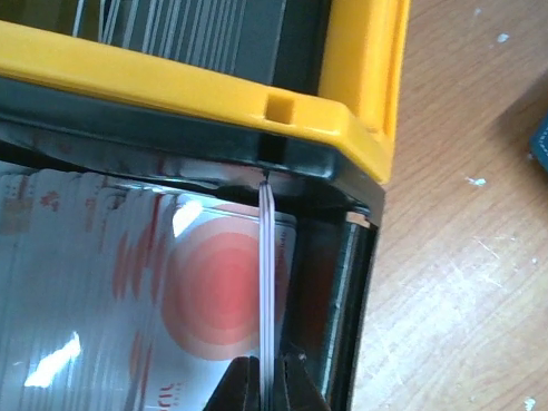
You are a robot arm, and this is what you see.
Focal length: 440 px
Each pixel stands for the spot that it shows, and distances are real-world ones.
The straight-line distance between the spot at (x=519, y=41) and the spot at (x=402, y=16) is 95 mm.
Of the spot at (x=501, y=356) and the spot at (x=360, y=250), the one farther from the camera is the spot at (x=501, y=356).
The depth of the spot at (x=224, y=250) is 161 mm.
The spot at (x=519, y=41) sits 225 mm from the camera.
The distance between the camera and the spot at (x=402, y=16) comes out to 168 mm.
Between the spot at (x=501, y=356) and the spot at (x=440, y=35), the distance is 159 mm.
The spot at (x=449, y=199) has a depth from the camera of 211 mm.
